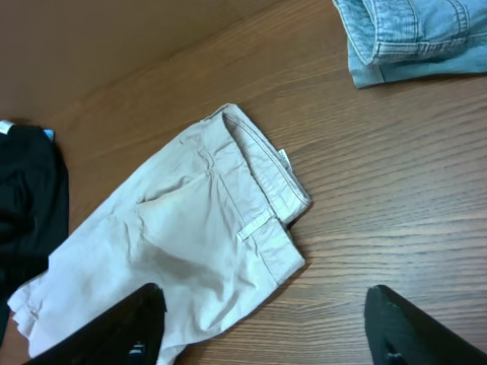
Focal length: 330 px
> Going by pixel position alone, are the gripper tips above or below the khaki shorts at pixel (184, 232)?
Below.
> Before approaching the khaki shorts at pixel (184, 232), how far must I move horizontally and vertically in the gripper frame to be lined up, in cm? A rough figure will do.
Left by 11 centimetres, then down by 17 centimetres.
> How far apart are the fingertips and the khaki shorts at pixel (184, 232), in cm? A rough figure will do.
About 36 centimetres.
